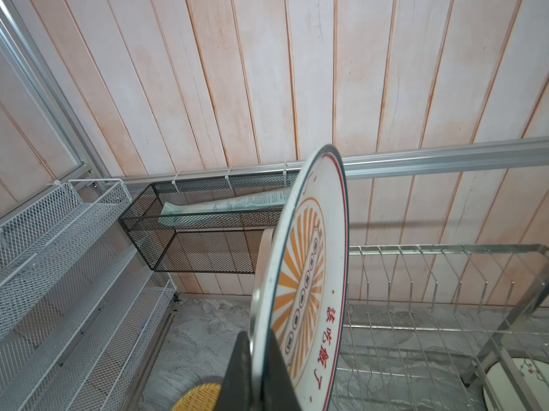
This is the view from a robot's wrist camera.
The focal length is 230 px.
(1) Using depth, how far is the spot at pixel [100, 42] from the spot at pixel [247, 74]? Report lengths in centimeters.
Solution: 24.7 centimeters
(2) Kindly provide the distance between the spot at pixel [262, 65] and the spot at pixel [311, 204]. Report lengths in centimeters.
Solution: 30.6 centimeters
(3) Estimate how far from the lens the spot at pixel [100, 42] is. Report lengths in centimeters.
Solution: 36.2 centimeters
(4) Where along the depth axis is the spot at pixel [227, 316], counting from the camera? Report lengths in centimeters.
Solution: 62.4 centimeters
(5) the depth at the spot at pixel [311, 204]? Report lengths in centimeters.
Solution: 15.0 centimeters
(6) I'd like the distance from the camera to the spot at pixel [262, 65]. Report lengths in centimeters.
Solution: 37.2 centimeters
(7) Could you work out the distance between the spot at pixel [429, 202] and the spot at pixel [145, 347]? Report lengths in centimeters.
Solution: 63.2 centimeters
